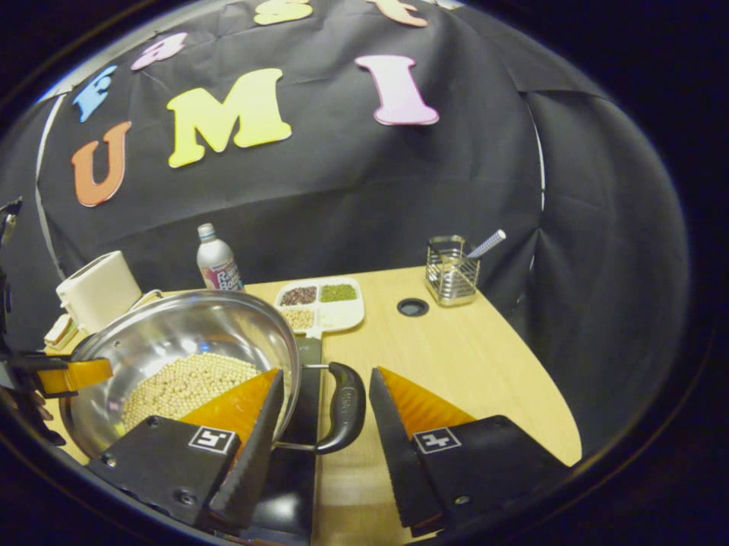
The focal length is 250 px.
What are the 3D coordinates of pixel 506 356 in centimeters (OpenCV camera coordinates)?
(20.4, 12.7, 28.2)

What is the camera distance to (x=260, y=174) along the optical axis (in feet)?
1.719

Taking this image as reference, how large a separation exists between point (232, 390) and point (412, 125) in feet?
2.167

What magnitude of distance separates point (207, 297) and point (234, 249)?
0.414m

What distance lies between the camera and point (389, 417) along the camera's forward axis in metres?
0.095

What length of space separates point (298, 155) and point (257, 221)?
0.222m

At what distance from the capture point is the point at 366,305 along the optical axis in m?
0.426

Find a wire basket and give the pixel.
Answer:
(451, 271)

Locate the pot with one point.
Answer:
[178,333]

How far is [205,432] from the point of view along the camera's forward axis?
0.055m

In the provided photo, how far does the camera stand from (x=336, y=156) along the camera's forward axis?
0.527 meters

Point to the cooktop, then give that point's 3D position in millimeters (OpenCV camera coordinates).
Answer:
(307, 400), at (-51, 145, 208)

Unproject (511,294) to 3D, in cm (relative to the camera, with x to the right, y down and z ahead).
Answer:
(52.4, 8.0, 74.7)

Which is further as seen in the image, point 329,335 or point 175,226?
point 175,226

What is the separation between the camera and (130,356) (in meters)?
0.176

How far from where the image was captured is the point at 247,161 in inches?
19.80

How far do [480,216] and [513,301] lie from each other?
387 millimetres

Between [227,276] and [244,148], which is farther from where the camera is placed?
[244,148]

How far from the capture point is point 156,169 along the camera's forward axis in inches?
17.45

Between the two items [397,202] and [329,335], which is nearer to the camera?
[329,335]
